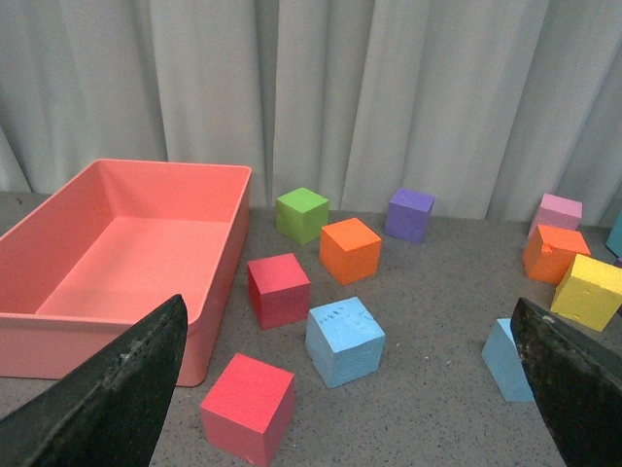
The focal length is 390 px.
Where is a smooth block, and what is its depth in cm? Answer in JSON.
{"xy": [344, 341], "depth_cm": 37.8}
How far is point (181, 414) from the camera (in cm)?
36.7
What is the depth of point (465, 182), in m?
0.668
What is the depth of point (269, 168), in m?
0.683
